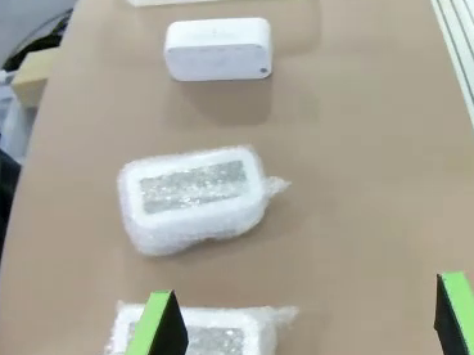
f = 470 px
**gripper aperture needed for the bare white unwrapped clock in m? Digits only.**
0.080

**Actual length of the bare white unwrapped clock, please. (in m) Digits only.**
0.134

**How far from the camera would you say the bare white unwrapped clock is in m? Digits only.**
0.561

